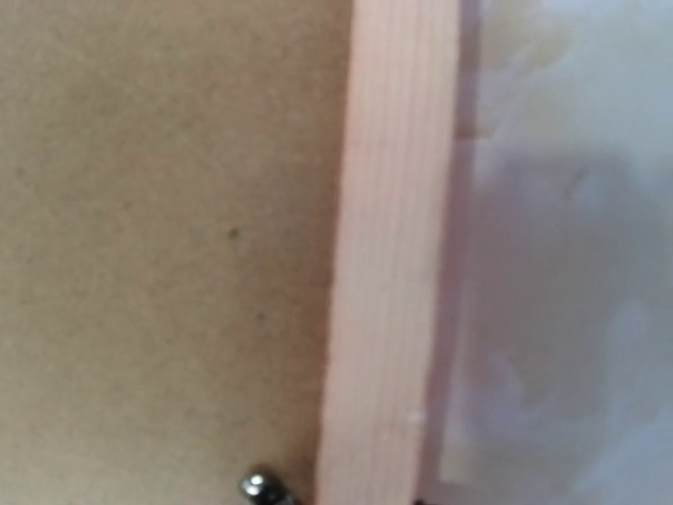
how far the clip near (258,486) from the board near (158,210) The distance is about 5.5 centimetres.
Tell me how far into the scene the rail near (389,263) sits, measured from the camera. Roughly 8.9 centimetres.
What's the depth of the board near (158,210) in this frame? 9.4 centimetres from the camera.
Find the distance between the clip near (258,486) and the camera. Looks like 9.8 centimetres.
